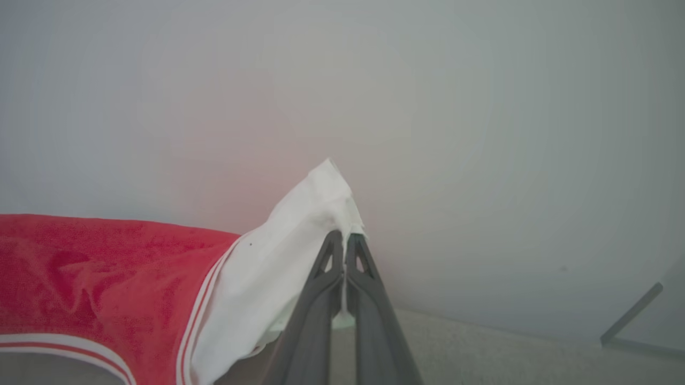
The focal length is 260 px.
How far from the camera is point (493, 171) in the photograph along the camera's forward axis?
0.28 meters

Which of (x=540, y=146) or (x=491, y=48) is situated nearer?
(x=491, y=48)

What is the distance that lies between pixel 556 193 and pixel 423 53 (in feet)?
0.66

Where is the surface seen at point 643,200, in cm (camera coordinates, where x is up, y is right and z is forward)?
(-1.0, 30.3, 25.6)

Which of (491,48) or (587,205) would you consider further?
(587,205)

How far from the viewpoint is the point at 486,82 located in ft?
0.74

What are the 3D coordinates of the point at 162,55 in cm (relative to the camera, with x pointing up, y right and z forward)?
(14.1, -18.8, 27.2)

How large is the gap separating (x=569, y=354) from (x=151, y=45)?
19.62 inches

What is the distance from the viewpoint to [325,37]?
23.0 cm

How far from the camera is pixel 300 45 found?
239mm

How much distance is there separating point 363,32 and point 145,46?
226mm

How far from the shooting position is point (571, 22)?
0.617ft

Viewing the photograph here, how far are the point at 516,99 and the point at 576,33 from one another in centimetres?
5.9

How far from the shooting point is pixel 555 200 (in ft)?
0.92

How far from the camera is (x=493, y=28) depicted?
201 mm

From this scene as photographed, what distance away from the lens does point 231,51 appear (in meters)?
0.26

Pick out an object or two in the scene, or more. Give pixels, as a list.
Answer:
- thin grey bar (631, 312)
- garment (96, 267)
